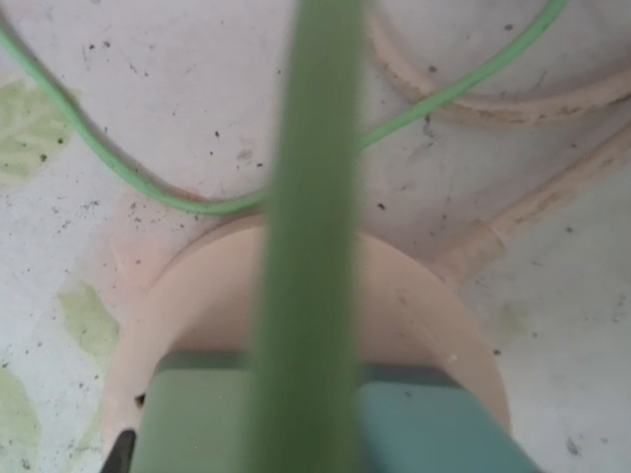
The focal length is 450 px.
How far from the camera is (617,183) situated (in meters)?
0.150

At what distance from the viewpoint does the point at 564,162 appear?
148mm

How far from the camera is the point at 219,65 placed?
131 mm

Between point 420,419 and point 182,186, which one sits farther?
point 182,186

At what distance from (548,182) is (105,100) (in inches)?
5.24

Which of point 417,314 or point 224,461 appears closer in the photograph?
point 224,461

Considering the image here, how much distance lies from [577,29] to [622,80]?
18 mm

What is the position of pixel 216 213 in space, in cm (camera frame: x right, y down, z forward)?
(-3.1, -0.6, 13.7)

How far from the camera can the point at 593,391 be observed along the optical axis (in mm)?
157

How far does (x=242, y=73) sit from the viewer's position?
132mm

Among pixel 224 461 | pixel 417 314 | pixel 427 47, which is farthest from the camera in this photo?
pixel 427 47

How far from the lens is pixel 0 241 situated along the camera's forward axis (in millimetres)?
128

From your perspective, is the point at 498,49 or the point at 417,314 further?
the point at 498,49

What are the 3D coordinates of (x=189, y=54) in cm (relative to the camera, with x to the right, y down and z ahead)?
(-3.9, -5.2, 12.9)

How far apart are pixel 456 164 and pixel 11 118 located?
138mm

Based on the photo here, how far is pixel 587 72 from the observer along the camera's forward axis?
0.476 feet

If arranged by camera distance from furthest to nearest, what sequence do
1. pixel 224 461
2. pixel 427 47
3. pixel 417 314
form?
pixel 427 47, pixel 417 314, pixel 224 461

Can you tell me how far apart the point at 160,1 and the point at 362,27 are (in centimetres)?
6.1

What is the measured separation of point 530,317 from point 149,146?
0.402 feet

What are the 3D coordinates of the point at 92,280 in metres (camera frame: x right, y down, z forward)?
(-0.072, 0.014, 0.134)

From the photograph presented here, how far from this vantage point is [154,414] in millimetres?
84

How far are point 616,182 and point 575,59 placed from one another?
3.5 centimetres

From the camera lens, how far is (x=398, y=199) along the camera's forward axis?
143 mm
